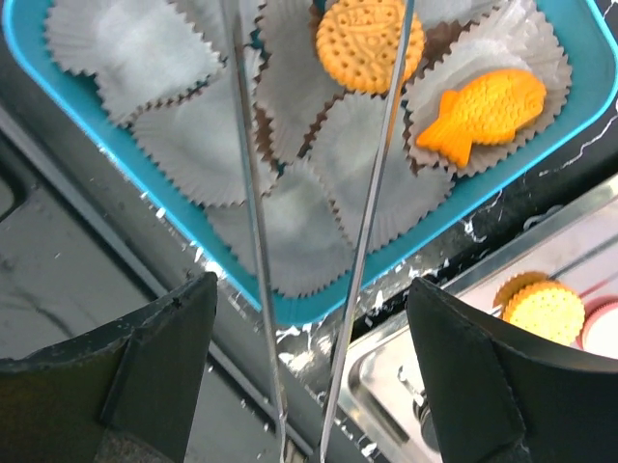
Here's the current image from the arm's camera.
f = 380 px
how far in front of the tool tip is the thin shiny metal strip near (393, 96), along the approach
(Unit: centimeters) Round it.
Answer:
around 7 centimetres
For this frame, decide whether the end effector is aligned with the thin shiny metal strip near (393, 96) to within 4 centimetres.
Answer:
no
Camera distance of the orange cookie near (359, 31)? (Unit: centimeters) Round it.
Answer:
around 17 centimetres
